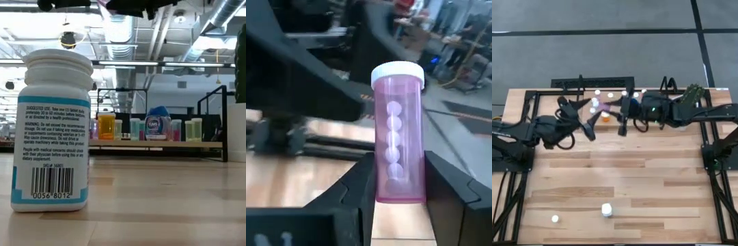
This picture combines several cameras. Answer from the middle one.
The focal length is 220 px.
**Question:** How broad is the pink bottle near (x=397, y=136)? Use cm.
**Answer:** Roughly 2.1 centimeters.

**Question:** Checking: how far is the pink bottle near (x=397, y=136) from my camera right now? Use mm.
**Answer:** Roughly 99 millimeters.

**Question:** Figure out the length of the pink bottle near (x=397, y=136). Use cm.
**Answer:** Roughly 6.5 centimeters.

